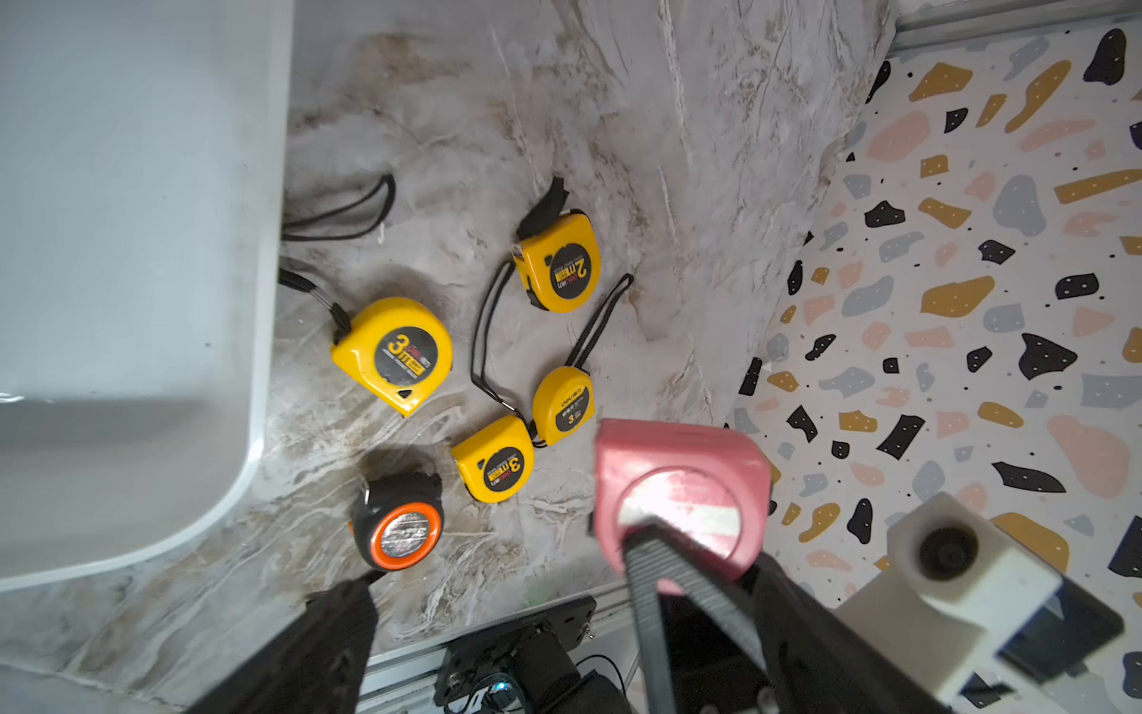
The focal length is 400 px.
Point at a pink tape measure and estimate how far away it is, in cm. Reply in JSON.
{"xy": [684, 474], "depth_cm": 13.1}
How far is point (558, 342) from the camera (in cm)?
32.6
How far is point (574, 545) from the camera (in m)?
0.443
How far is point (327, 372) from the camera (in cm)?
23.2
